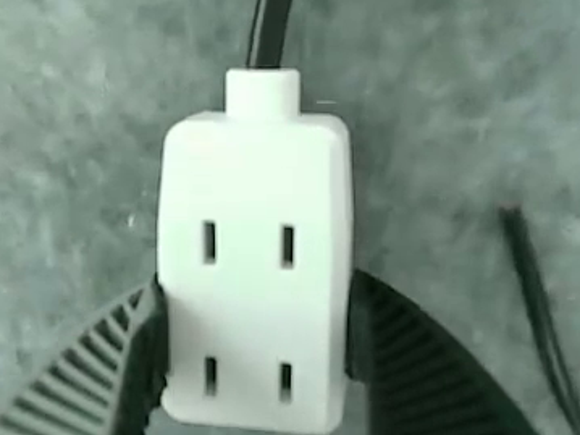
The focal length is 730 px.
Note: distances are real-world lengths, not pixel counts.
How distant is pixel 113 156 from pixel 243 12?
1.26 inches

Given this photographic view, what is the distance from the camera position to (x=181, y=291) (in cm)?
11.0

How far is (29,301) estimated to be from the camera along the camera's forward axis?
0.129 m

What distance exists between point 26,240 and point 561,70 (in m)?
0.092

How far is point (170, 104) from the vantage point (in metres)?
0.117

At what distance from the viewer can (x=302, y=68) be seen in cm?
11.4

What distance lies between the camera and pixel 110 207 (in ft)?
0.406

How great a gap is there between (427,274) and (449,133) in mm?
25

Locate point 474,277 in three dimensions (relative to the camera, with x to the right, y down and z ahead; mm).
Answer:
(31, 10, 128)

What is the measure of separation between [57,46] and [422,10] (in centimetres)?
5.7

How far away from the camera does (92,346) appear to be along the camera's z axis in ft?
0.339

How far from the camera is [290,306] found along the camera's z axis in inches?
4.27

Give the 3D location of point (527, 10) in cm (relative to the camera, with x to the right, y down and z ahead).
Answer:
(3.6, -3.2, 11.2)

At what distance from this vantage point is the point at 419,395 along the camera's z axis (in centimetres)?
9.5
